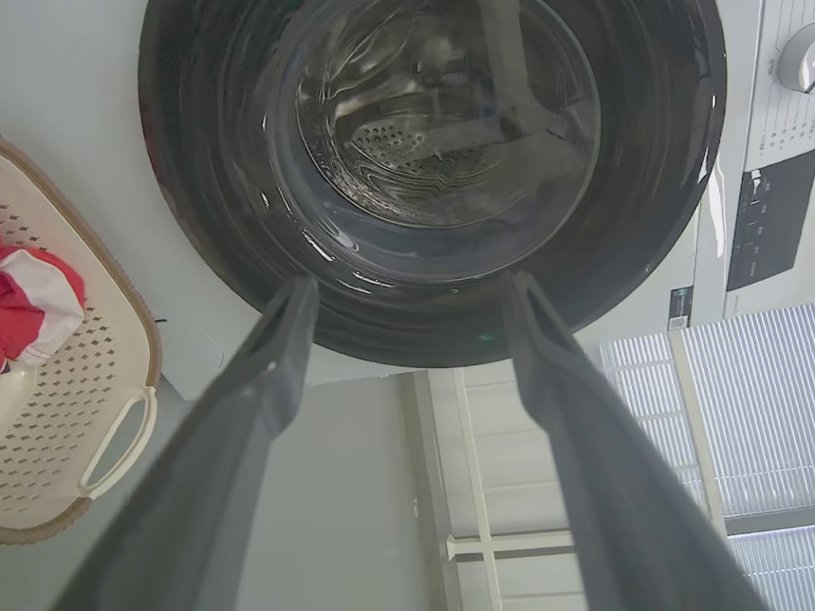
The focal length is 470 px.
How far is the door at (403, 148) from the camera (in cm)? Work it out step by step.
True size ≈ 49.2 cm
Edge pixels: (149, 148), (716, 148)
Size in the image = 716 - 149 = 567 px
Distance = focal length · true size / size in the image = 470 · 49.2 / 567 = 40.8 cm
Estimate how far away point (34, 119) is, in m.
0.436
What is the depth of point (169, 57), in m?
0.368
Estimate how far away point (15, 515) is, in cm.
36.3
